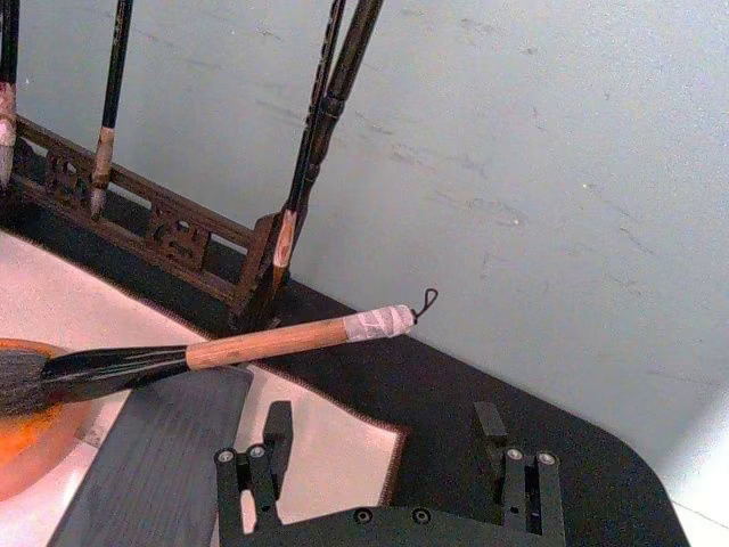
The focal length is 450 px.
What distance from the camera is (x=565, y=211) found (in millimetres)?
398

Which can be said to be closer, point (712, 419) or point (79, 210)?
point (79, 210)

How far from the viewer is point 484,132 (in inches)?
15.45

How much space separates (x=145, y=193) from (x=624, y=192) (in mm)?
382

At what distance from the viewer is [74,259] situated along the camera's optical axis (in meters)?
0.38

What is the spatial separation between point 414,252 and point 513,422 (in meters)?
0.18

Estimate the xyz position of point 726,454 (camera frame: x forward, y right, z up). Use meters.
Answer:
(0.437, 0.357, -0.177)

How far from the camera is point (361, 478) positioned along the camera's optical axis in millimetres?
294

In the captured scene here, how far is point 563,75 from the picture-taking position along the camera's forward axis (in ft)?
1.18

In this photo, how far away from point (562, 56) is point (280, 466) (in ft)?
1.21

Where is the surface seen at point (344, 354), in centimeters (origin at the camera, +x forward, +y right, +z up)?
(40.3, -1.5, -7.3)

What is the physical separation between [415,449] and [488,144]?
0.26 meters

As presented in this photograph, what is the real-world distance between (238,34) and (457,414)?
15.82 inches

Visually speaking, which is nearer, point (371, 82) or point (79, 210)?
point (79, 210)

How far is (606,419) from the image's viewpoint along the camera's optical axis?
1.501 ft

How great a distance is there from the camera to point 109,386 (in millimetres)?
224

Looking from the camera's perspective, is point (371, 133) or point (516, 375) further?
point (516, 375)

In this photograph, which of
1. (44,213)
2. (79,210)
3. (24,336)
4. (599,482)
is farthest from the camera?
(44,213)

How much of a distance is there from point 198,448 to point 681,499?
0.51m

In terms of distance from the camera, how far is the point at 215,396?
25.1 centimetres

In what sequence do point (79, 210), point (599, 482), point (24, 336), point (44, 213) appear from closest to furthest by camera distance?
point (24, 336) < point (79, 210) < point (599, 482) < point (44, 213)

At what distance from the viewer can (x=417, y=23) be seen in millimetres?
377

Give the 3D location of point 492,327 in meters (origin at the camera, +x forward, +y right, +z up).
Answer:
(0.454, 0.132, -0.054)
